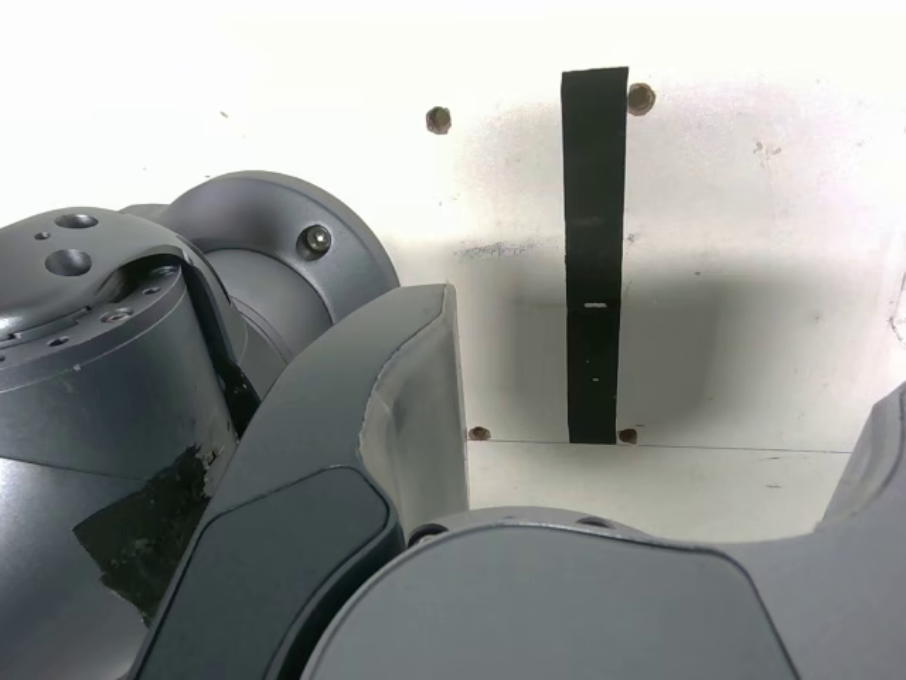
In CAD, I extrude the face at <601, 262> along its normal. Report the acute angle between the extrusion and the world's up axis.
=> 0°
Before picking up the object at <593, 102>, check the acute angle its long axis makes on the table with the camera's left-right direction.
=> 83°
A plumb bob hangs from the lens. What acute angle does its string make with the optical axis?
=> 32°
